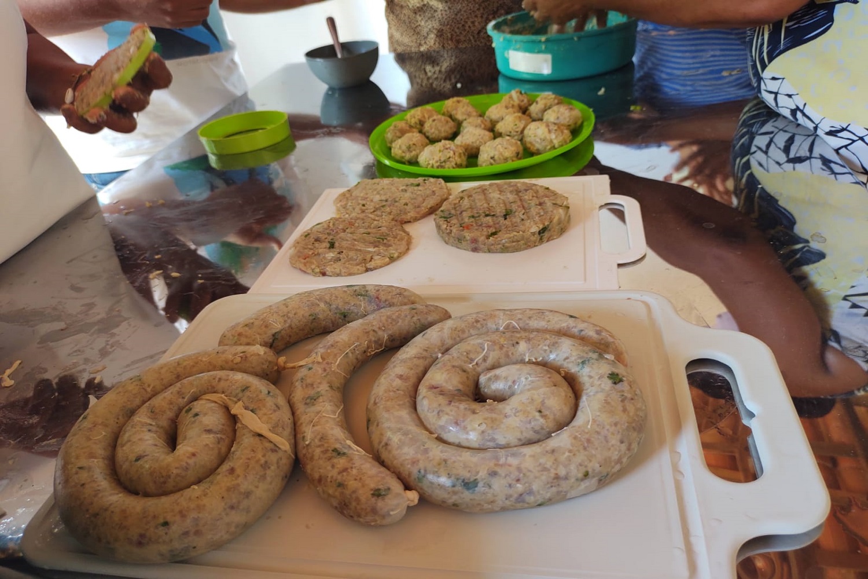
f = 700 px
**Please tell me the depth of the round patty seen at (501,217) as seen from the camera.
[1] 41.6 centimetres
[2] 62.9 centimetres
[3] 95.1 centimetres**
[2]

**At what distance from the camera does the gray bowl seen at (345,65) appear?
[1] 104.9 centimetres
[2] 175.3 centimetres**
[1]

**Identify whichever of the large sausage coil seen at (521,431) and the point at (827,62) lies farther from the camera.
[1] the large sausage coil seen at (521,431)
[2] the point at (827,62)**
[2]

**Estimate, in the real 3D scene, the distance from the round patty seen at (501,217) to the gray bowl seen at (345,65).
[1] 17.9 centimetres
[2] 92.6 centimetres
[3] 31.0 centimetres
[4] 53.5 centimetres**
[4]

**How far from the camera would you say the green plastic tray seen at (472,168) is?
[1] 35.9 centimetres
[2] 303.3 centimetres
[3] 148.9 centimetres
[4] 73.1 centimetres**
[4]

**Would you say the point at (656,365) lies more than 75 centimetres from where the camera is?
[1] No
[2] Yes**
[1]

